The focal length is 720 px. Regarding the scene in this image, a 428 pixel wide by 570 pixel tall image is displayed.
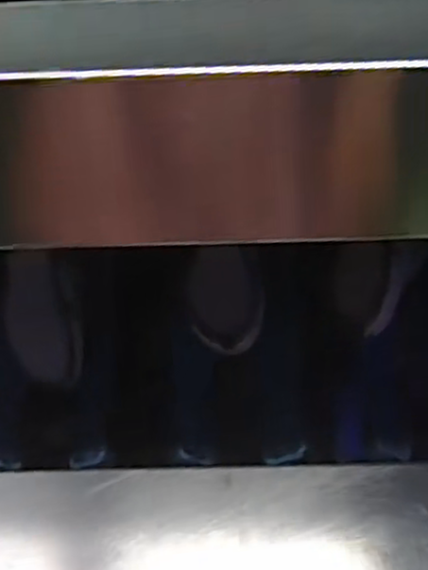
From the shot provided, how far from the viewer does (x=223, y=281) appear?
28.79 inches

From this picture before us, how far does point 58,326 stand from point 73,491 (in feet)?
0.635

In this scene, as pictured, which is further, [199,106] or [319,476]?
[199,106]

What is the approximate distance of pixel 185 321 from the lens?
0.736 metres

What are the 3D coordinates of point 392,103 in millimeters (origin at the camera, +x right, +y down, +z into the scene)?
(161, -158, 711)

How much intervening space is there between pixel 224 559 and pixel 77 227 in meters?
0.370

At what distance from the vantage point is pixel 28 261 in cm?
75.9

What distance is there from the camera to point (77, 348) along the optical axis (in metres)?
0.735

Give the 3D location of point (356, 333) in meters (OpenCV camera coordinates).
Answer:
(0.142, 0.051, 0.730)

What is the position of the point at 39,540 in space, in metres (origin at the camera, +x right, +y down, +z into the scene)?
(-0.153, 0.221, 0.590)

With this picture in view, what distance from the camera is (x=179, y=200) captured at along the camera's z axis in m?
0.735

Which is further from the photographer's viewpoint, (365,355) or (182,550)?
(365,355)

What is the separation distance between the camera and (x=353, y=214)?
2.405 feet

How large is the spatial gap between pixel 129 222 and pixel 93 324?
109 millimetres

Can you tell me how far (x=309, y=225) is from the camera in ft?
2.376

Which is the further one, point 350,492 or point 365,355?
point 365,355

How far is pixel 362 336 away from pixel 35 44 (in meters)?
0.398

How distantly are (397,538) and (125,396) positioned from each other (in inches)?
11.92

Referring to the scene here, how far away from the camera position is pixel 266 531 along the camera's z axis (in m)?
0.589

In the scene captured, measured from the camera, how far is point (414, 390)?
710mm

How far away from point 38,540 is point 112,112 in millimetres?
407
